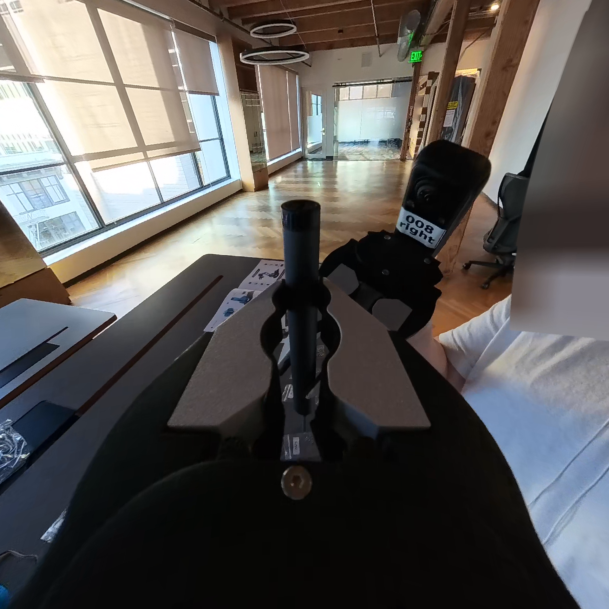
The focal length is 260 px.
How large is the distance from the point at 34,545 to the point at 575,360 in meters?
0.690

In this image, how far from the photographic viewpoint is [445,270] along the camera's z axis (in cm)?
275.5

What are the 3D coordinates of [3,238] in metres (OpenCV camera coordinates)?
(-2.533, -0.557, 2.154)

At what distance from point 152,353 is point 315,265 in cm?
63.6

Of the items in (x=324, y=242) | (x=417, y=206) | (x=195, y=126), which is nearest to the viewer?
(x=417, y=206)

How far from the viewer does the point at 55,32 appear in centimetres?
281.5

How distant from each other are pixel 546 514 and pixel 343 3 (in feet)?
23.136

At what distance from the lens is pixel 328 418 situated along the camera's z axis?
77mm

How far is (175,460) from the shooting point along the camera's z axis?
57 millimetres

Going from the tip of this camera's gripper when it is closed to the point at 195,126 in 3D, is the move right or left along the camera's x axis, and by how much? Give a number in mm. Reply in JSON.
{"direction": "left", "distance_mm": 2074}

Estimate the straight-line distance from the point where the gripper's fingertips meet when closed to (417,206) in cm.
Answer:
10.9

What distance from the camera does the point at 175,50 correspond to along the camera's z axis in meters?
4.187

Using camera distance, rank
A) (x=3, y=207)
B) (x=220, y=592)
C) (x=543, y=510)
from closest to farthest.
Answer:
(x=220, y=592) → (x=543, y=510) → (x=3, y=207)

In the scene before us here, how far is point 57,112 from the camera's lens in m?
2.937

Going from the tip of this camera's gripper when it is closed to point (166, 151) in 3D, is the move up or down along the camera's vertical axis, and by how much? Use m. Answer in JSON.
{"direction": "up", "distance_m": 2.617}

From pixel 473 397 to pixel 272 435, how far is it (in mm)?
323

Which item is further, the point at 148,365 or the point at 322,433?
the point at 148,365

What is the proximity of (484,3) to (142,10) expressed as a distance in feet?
18.493

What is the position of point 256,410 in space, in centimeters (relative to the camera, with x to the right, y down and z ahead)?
(-1.3, 2.9, 6.9)

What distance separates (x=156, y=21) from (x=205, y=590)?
20.066 ft

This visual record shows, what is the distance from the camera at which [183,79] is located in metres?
4.406

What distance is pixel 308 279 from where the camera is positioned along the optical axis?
12.1 cm

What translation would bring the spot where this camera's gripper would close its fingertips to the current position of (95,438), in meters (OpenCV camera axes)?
(-0.372, 0.253, 0.303)

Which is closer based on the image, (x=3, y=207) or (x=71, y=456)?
(x=71, y=456)

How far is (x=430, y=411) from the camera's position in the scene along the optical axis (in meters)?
0.067

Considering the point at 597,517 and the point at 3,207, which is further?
the point at 3,207

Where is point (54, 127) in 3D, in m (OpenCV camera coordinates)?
(-2.864, -2.025, 2.926)
